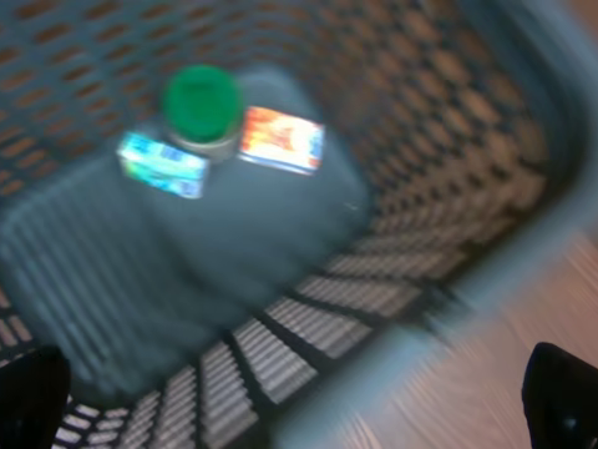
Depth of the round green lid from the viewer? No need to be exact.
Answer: 14 inches
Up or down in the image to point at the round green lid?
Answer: up
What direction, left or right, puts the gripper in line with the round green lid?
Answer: left
